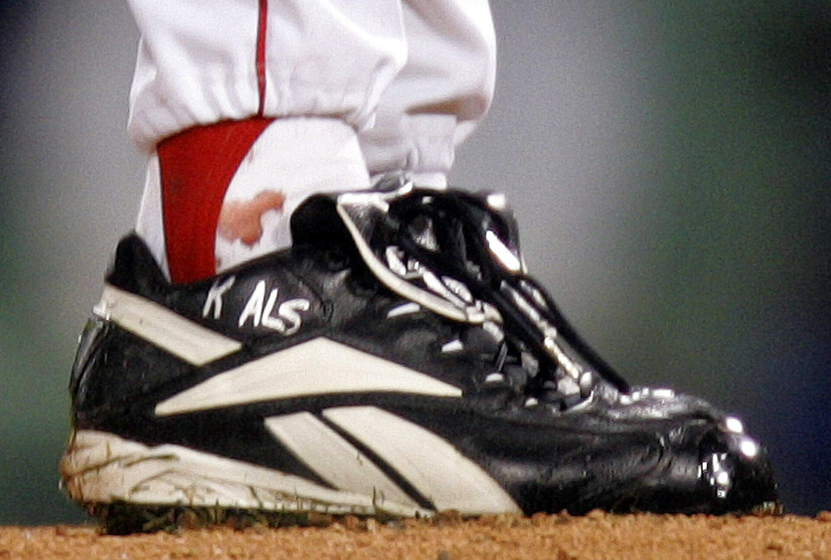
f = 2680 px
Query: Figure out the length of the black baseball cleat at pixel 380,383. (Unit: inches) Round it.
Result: 11
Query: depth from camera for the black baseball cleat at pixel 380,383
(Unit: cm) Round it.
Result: 117
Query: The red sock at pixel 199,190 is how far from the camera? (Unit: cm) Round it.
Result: 123
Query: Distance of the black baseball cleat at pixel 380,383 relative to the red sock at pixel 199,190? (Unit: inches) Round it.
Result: 5
